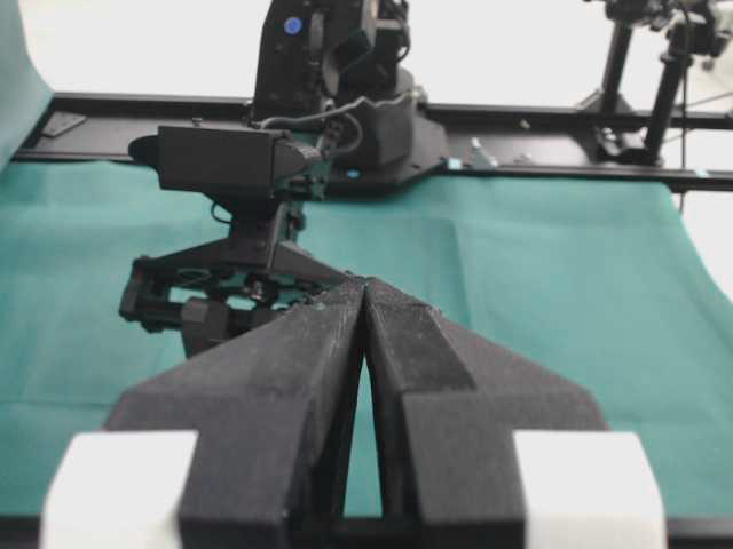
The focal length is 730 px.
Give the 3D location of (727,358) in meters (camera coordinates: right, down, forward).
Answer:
(0.273, 0.065, 0.529)

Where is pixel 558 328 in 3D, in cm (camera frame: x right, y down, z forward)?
(15.3, 4.4, 54.3)

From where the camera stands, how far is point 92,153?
28.26 inches

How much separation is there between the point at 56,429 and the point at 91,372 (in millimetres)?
51

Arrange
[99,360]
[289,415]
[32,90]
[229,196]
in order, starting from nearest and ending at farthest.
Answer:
1. [289,415]
2. [229,196]
3. [99,360]
4. [32,90]

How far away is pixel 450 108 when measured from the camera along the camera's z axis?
2.650 ft

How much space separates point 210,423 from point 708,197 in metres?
0.77

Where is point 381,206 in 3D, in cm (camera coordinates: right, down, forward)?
(2.6, -5.8, 66.9)

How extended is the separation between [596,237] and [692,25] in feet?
0.75

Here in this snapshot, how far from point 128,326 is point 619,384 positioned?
13.86 inches

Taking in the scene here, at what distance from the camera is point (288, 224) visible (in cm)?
40.1

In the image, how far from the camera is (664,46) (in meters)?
0.77

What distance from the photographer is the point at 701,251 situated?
640 mm

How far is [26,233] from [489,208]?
40.6cm

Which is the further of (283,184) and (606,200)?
(606,200)

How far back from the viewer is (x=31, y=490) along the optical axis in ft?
1.38

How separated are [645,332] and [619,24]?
0.33m

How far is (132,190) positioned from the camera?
677mm

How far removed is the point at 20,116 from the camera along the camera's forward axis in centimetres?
71.1

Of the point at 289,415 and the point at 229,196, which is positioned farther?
the point at 229,196

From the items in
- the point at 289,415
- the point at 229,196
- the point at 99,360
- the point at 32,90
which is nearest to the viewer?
the point at 289,415

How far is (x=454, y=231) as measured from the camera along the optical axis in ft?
2.10
